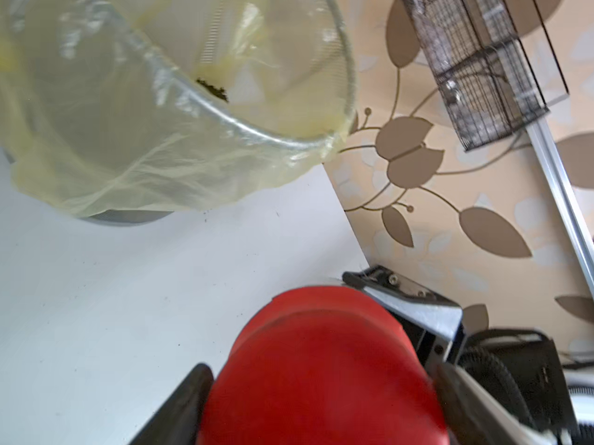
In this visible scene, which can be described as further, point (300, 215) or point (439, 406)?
point (300, 215)

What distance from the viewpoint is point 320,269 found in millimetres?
620

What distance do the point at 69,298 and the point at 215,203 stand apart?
0.208 metres

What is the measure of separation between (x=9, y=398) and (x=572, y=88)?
795 millimetres

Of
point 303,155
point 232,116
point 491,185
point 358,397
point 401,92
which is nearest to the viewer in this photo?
point 358,397

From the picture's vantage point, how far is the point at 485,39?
490 millimetres

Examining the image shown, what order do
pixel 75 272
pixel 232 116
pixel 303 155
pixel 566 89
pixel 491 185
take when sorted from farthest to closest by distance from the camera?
pixel 491 185
pixel 566 89
pixel 75 272
pixel 303 155
pixel 232 116

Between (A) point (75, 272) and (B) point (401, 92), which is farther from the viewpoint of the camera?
(B) point (401, 92)

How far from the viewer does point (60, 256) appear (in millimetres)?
345

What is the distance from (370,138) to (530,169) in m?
0.320

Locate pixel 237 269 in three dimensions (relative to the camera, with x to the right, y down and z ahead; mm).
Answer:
(-87, 64, 488)

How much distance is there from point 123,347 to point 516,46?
0.685m

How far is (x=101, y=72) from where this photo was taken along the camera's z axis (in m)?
0.153

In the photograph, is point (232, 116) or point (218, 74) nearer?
point (232, 116)

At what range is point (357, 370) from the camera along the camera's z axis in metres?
0.079

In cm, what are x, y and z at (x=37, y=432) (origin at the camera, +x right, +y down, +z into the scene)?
(-22.3, 16.9, 30.5)

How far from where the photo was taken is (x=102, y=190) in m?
0.203

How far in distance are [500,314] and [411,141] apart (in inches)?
16.02

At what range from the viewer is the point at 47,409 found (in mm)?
313

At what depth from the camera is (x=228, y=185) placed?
23.2 centimetres

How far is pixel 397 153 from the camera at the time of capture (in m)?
0.680

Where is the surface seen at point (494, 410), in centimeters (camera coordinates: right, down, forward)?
(4.7, 4.2, 7.3)

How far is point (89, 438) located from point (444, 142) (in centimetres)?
67.2
